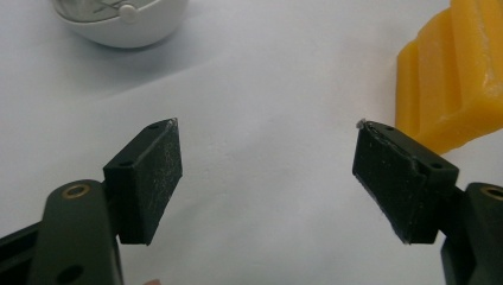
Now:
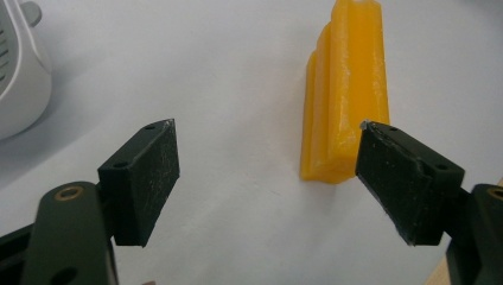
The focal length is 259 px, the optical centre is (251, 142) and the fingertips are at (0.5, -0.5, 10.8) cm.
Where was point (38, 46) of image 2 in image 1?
out of view
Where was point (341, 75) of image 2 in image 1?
[478, 39]
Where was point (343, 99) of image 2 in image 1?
[485, 56]
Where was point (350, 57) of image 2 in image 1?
[486, 28]
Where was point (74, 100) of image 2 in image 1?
[191, 34]
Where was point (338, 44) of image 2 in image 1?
[470, 17]
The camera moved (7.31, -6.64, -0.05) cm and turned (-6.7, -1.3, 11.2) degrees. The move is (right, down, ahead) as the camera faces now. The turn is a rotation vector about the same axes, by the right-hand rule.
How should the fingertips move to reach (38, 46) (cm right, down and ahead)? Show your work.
Same point in image 1: out of view, so can't triangulate
Depth ≈ 15.9 cm
Right of the camera ≈ -13.3 cm
Down from the camera ≈ -6.0 cm
Offset = (right, down, depth) − fingertips = (-13.3, -6.0, 15.9) − (0.5, -0.5, 10.8) = (-13.8, -5.5, 5.1) cm
Between the fingers? no
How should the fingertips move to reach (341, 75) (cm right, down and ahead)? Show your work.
Same point in image 1: (478, 39)
Lens distortion: small
With the camera's turn undone = (478, 39) rotated by (6.7, 1.3, -11.2) degrees = (475, -48)
Shift in x = 475 − 341 = 134 px
Pixels from centre = 475 − 251 = 224 px
Depth = (focal length × move right − pixels from centre × move ahead) / shift = (259 × 7.31 − 224 × (-0.05)) / 134 = (1893.29 − (-11.2)) / 134 = 1904.49 / 134 = 14.2 cm
Right of the camera = (x − centre x) × depth / focal length = (341 − 251) × 14.2 / 259 = 4.9 cm
Down from the camera = (y − centre y) × depth / focal length = (75 − 142) × 14.2 / 259 = -3.7 cm
Offset = (right, down, depth) − fingertips = (4.9, -3.7, 14.2) − (0.5, -0.5, 10.8) = (4.4, -3.2, 3.4) cm
Between the fingers? no
